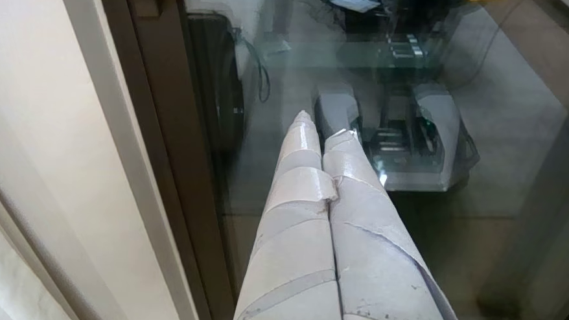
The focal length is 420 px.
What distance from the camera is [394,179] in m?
0.744

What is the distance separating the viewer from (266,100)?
63.7cm

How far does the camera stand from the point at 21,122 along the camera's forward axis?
54.8 cm

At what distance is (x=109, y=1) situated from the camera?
529 millimetres

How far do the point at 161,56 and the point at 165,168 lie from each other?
0.219 m

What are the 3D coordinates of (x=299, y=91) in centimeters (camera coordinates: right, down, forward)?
(2.2, -9.9, 62.3)

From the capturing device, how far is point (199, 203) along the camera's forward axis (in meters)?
0.797

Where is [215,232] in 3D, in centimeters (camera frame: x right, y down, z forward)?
(-14.2, 15.3, 85.5)

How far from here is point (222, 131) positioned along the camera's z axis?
27.00 inches

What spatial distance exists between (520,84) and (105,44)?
0.580 m

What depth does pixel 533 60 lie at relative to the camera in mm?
571

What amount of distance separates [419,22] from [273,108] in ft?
0.785

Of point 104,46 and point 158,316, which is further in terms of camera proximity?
point 158,316

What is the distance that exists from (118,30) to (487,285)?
3.137 feet

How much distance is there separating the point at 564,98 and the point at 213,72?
1.691 feet

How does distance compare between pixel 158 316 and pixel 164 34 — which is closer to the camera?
pixel 164 34

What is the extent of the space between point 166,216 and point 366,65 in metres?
0.476

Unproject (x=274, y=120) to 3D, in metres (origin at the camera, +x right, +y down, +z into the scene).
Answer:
(-0.016, -0.059, 0.664)

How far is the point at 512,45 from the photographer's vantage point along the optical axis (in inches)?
21.93

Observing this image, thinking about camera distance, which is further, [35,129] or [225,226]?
[225,226]

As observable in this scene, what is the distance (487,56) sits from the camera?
22.39 inches
